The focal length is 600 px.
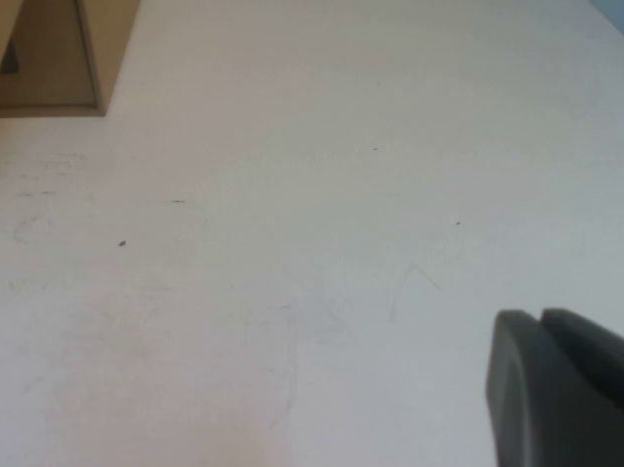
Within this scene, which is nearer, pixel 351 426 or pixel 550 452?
pixel 550 452

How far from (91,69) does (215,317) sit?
226 millimetres

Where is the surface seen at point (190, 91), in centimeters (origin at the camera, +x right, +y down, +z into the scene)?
(-9.6, -11.2, 47.7)

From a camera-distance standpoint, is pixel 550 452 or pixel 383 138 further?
pixel 383 138

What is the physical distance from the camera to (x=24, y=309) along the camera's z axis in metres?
0.296

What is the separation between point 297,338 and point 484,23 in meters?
0.456

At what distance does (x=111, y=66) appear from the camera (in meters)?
0.468

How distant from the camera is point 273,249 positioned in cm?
33.9

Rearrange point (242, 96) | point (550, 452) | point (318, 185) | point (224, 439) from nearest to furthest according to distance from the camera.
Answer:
point (550, 452) → point (224, 439) → point (318, 185) → point (242, 96)

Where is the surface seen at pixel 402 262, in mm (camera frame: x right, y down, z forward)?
(51, 17, 337)

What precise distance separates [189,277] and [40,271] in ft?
0.256

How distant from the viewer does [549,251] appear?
13.88 inches

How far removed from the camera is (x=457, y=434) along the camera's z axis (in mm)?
258

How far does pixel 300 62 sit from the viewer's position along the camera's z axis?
52.8cm

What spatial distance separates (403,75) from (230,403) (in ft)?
1.151

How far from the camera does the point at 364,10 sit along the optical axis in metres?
0.628

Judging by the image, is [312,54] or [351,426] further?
[312,54]

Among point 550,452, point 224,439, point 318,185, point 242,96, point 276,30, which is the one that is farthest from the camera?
point 276,30

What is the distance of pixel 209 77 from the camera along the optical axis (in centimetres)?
49.8

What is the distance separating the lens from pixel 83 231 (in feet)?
1.127

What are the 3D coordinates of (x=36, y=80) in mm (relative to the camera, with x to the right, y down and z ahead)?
(-193, -107, 424)

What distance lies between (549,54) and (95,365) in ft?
1.598

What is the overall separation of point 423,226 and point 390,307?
7.3 cm
